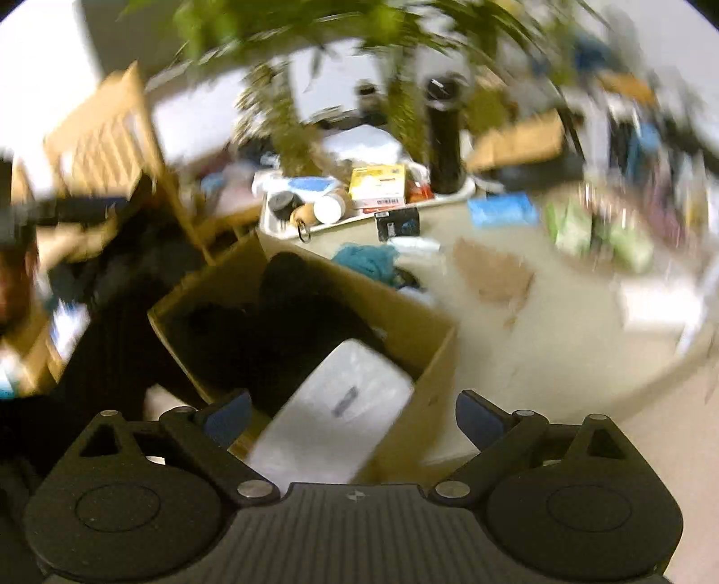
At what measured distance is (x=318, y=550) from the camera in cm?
4.2

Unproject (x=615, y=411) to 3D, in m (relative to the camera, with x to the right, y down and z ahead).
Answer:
(0.333, 0.126, 0.325)

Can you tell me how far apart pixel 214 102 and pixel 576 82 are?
46.81 inches

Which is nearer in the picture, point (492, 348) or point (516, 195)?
point (492, 348)

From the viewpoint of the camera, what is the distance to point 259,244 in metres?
0.390

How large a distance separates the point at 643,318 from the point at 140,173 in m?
1.010

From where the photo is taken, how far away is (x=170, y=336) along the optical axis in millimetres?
296

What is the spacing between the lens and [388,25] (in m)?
0.406

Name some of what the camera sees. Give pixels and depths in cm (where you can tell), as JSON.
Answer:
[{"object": "white plastic-wrapped packet", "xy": [336, 413]}, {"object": "wooden chair", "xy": [104, 134], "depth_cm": 60.5}, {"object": "box", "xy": [404, 324], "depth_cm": 29.7}]

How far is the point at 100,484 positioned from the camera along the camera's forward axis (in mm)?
47

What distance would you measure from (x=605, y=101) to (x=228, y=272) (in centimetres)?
89.3

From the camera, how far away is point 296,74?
3.205 ft

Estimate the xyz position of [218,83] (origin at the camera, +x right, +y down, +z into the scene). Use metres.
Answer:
(-0.492, -0.827, 0.934)

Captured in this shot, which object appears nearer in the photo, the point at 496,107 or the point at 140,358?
the point at 140,358

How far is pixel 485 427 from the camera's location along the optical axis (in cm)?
10.0

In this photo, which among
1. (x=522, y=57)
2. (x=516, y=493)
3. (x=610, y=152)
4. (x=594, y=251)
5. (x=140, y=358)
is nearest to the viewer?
(x=516, y=493)

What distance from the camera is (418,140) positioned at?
2.219 feet

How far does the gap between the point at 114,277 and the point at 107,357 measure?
337 millimetres
